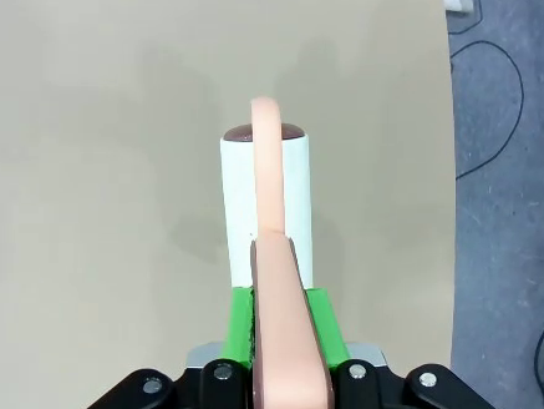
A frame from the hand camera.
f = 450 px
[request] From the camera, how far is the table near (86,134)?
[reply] 32.0 centimeters
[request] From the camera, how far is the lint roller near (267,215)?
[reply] 17.7 centimeters
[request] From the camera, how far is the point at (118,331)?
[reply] 33.5 centimeters
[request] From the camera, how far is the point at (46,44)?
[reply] 31.2 centimeters
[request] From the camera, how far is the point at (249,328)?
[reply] 12.4 centimeters
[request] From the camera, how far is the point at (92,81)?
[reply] 31.6 centimeters
